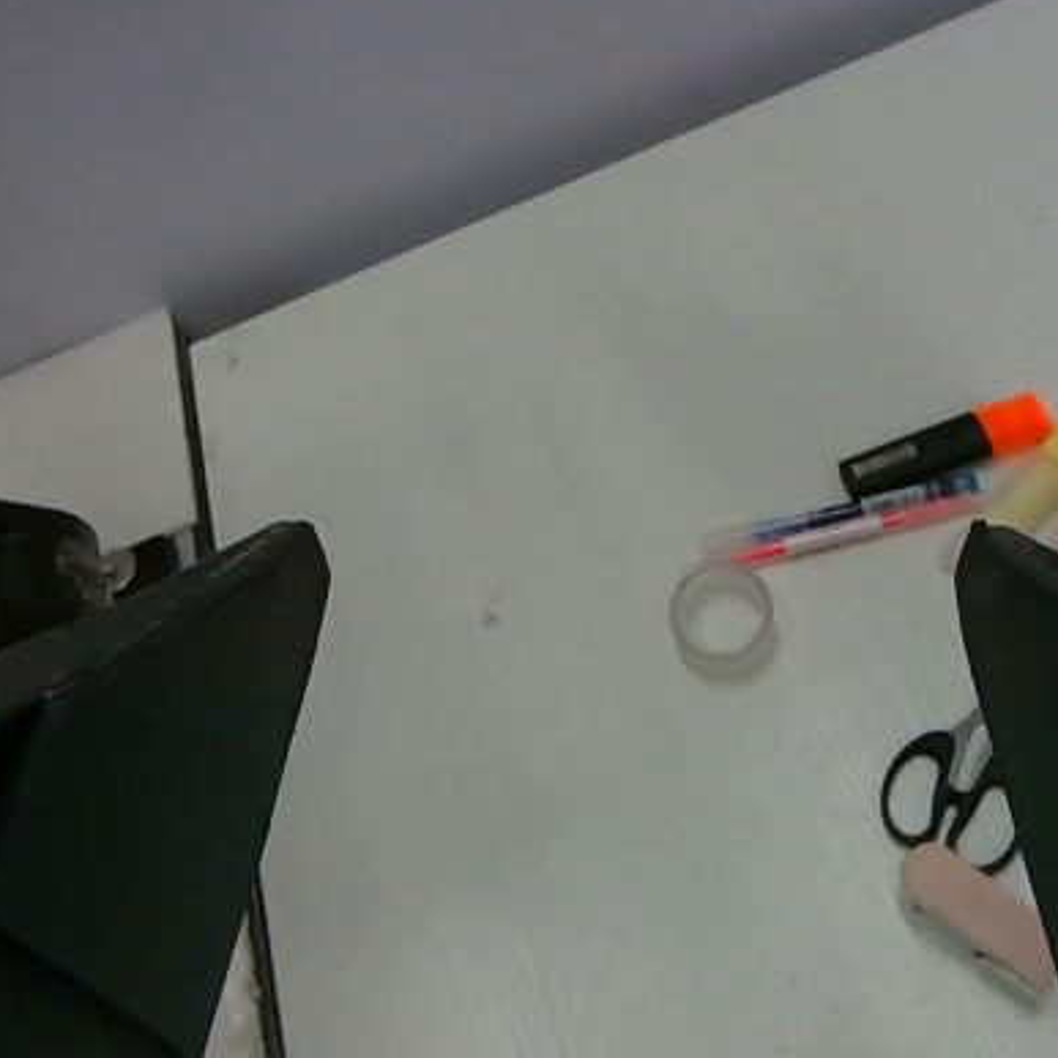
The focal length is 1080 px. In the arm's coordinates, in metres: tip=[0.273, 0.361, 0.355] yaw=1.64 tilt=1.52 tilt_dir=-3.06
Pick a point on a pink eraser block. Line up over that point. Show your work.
Pink eraser block: at (985, 914)
Spot straight below the gripper: (796, 992)
Error right in the image ≈ 0.072 m
Error up in the image ≈ 0.018 m
Image right, in the arm's axes = (cos(yaw), sin(yaw)) = (cos(1.64), sin(1.64)) = (-0.069, 0.998)
Image up, in the arm's axes = (-sin(yaw), cos(yaw)) = (-0.998, -0.069)
Move = error right * image right + error up * image up = 0.072 * (-0.069, 0.998) + 0.018 * (-0.998, -0.069) = (-0.023, 0.071) m
Goal = tip + move = (0.273, 0.361) + (-0.023, 0.071) = (0.250, 0.432) m
Distance to move = sqrt((-0.023)^2 + 0.071^2) = 0.075 m
Lined up to begin with (within 0.02 m)? 0.075 >= 0.02, so no
